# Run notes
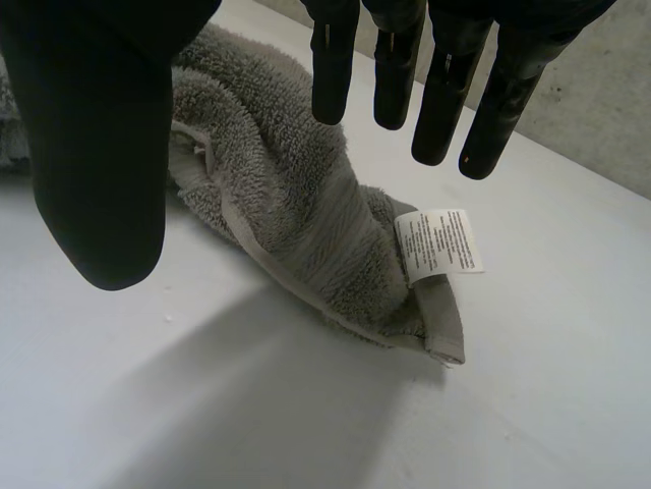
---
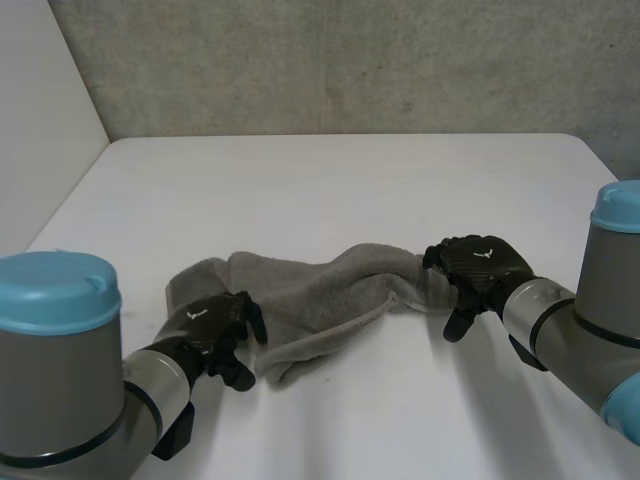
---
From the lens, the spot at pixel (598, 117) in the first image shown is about 0.552m away.
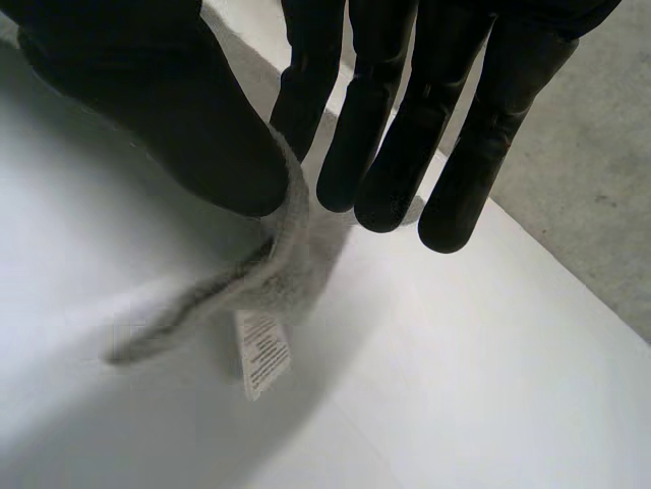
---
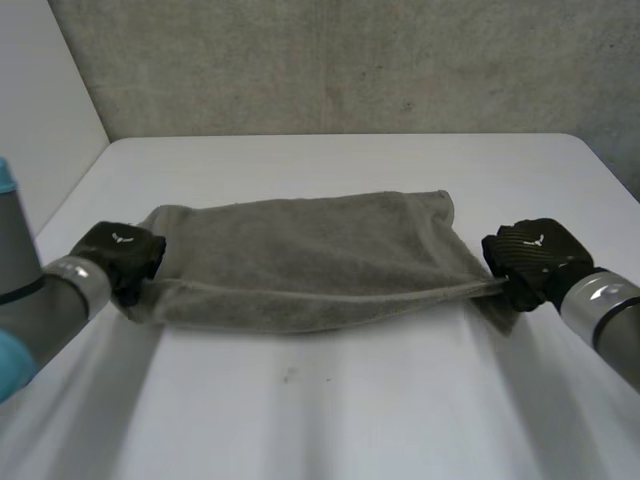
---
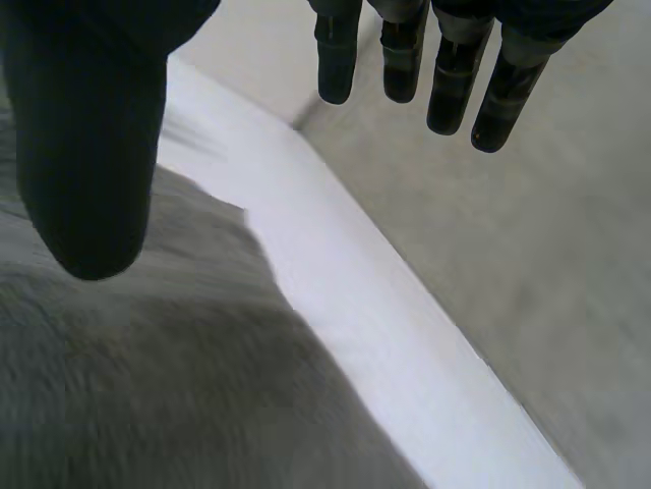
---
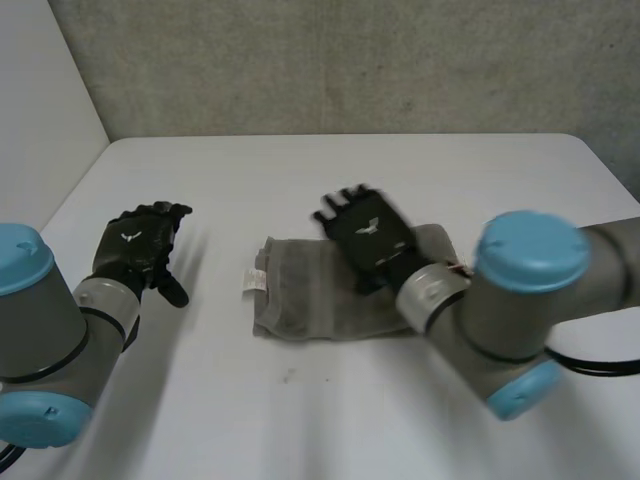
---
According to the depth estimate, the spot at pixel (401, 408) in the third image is 0.238m from the camera.
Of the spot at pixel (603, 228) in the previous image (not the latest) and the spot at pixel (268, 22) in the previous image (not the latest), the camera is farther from the spot at pixel (268, 22) in the previous image (not the latest).
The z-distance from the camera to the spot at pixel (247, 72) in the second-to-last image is 0.764m.
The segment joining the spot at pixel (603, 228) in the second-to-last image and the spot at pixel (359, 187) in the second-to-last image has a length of 0.409m.
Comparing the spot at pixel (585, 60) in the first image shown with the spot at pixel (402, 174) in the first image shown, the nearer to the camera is the spot at pixel (402, 174) in the first image shown.
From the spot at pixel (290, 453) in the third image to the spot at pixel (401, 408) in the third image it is 0.083m.
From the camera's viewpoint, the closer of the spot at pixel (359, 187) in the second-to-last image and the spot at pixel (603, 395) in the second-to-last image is the spot at pixel (603, 395) in the second-to-last image.
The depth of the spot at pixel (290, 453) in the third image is 0.183m.
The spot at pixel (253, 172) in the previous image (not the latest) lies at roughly 0.506m from the camera.
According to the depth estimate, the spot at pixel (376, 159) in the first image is 0.437m from the camera.
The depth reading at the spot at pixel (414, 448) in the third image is 0.223m.
